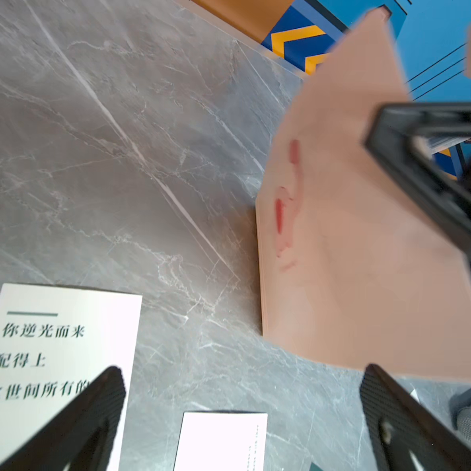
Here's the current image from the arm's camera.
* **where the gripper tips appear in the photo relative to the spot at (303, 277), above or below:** below
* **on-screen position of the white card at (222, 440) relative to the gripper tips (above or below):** below
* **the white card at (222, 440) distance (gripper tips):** 19 centimetres
